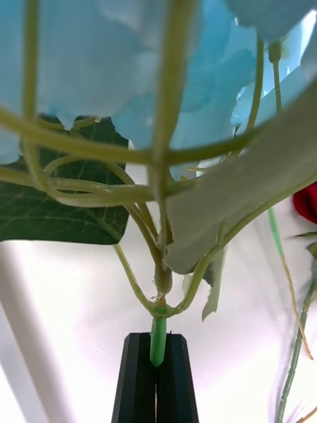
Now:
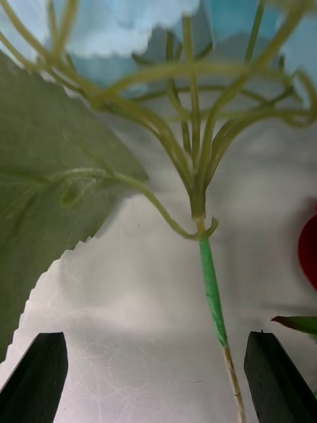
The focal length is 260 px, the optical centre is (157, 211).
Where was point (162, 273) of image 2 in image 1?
[238, 236]
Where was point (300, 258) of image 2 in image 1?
[296, 209]
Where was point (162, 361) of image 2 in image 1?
[244, 286]
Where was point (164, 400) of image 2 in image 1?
[248, 310]
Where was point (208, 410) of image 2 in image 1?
[269, 308]
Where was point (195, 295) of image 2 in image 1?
[254, 243]
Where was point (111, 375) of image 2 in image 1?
[219, 305]
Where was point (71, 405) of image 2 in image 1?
[199, 335]
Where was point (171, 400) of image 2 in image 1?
[251, 309]
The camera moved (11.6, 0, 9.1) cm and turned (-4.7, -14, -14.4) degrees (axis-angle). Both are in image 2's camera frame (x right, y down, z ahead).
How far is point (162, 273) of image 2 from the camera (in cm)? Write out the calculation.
In image 1: (238, 236)
Lens distortion: small
Without the rotation = (238, 236) rotated by (4.7, 14, 14.4) degrees = (306, 246)
Parallax in x = 306 - 162 = 144 px
Pixels from centre = 306 - 157 = 149 px
Depth = (focal length * move right - pixels from centre * move ahead) / parallax = (260 * 11.6 - 149 * 9.1) / 144 = (3016 - 1355.9) / 144 = 1660.1 / 144 = 11.5 cm
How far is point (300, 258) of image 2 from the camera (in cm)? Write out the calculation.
In image 1: (296, 209)
Lens distortion: small
Without the rotation = (296, 209) rotated by (4.7, 14, 14.4) degrees = (389, 235)
Parallax in x = 389 - 300 = 89 px
Pixels from centre = 389 - 157 = 232 px
Depth = (focal length * move right - pixels from centre * move ahead) / parallax = (260 * 11.6 - 232 * 9.1) / 89 = (3016 - 2111.2) / 89 = 904.8 / 89 = 10.2 cm
